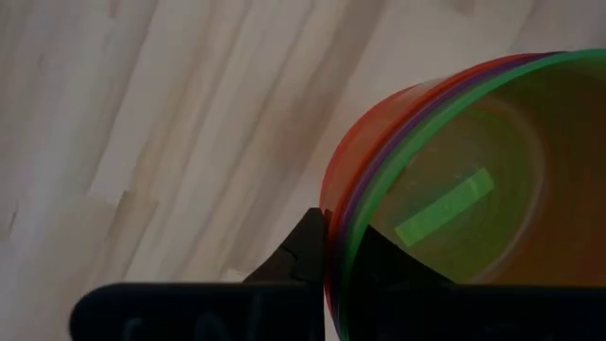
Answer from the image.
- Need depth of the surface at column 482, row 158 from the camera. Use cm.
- 13.4 centimetres
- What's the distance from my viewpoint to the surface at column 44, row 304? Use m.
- 0.240 metres
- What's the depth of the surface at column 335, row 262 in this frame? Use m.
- 0.082 metres
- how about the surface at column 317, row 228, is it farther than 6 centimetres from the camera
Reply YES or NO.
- YES
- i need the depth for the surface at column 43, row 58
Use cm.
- 20.6 centimetres
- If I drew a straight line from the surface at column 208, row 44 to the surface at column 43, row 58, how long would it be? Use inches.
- 4.3 inches
